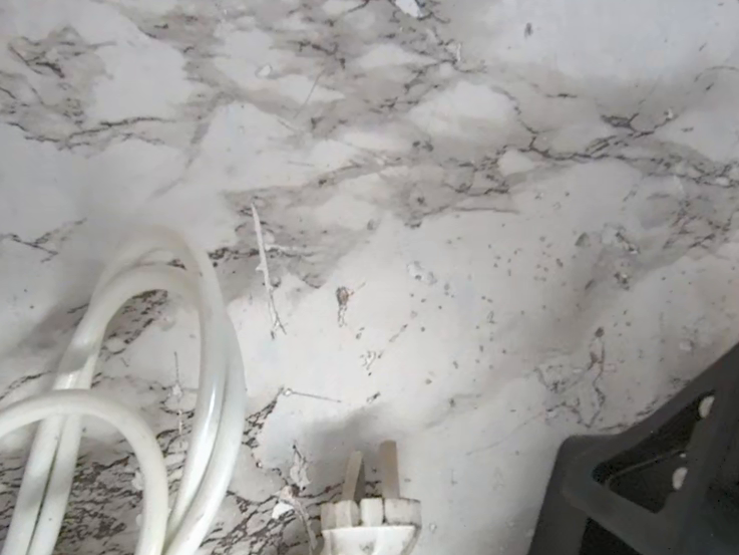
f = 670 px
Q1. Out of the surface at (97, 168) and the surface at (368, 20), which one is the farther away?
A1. The farther one is the surface at (368, 20).

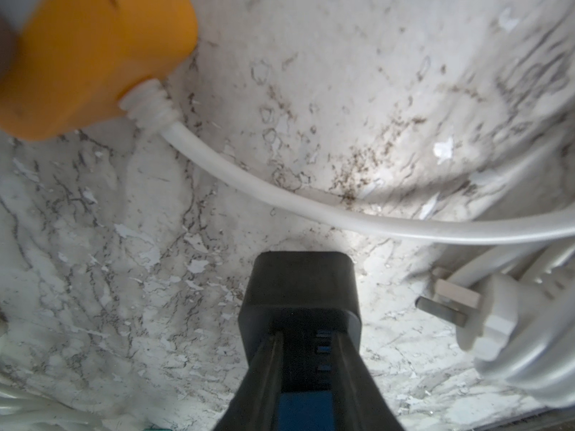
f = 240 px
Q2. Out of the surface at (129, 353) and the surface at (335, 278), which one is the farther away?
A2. The farther one is the surface at (129, 353).

